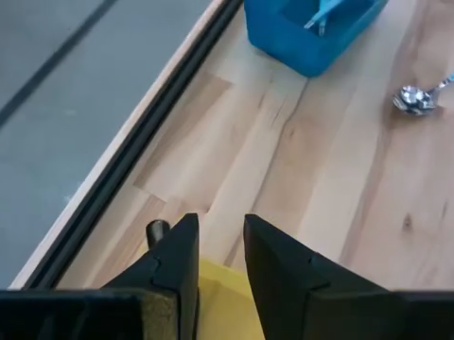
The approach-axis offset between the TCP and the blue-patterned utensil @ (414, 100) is 25 cm.
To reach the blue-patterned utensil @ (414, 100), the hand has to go right.
